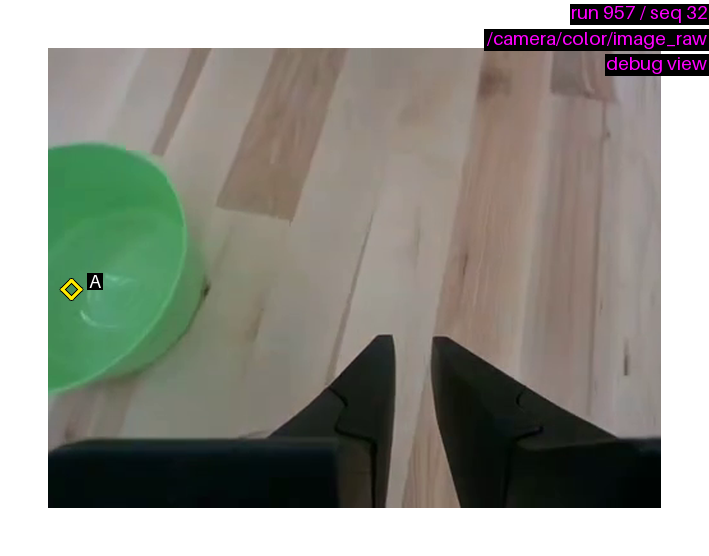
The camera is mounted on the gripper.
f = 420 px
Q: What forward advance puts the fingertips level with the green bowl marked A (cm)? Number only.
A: 10.8
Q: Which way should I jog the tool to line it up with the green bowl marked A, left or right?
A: left
